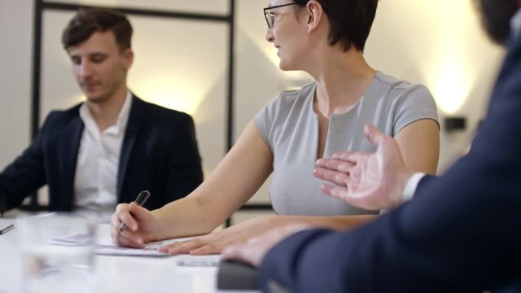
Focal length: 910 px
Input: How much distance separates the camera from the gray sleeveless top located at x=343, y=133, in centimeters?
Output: 214
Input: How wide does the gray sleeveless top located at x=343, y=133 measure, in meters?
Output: 0.43
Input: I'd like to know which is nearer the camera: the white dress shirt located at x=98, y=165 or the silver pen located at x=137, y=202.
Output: silver pen
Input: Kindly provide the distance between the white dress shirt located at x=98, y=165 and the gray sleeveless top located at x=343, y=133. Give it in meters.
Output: 1.13
